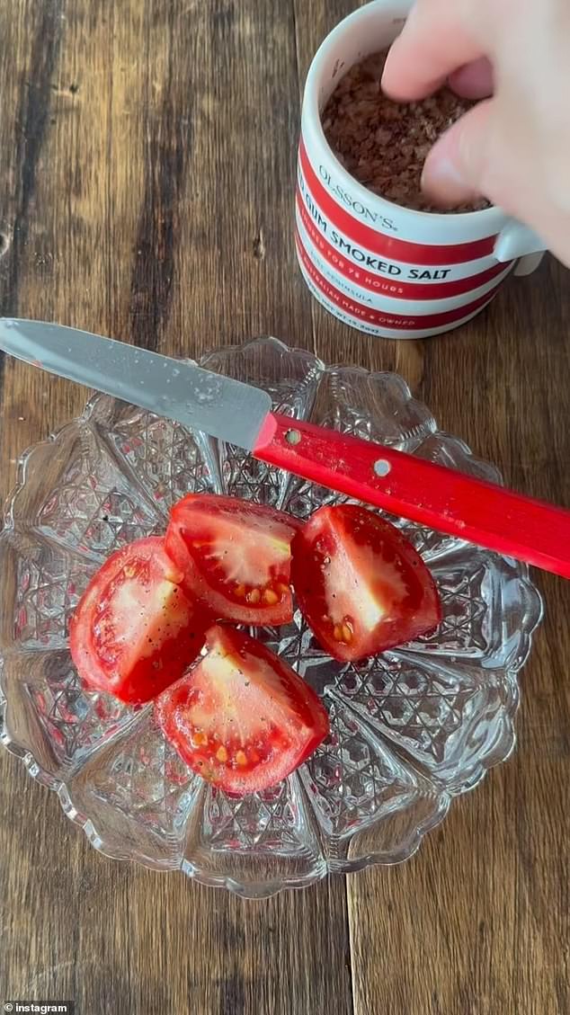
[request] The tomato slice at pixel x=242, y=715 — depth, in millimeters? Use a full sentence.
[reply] The tomato slice at pixel x=242, y=715 has a depth from the camera of 447 millimeters.
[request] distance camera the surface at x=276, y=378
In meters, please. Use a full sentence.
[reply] The distance between the lens and the surface at x=276, y=378 is 0.499 meters.
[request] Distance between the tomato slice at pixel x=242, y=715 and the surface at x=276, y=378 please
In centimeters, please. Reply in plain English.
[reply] Straight-line distance, the tomato slice at pixel x=242, y=715 to the surface at x=276, y=378: 12.9 centimeters.
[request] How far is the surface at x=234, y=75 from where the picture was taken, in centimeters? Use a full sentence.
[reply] The surface at x=234, y=75 appears at a camera distance of 54.1 centimeters.
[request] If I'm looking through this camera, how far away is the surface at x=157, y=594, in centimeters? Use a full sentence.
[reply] From the lens, the surface at x=157, y=594 is about 45.3 centimeters away.
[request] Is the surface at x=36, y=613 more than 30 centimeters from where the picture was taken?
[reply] Yep.
